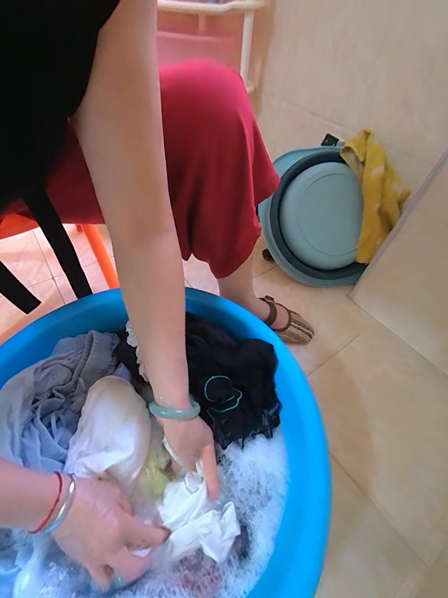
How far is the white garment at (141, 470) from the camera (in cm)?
35.0
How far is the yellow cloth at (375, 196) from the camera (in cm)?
69.6
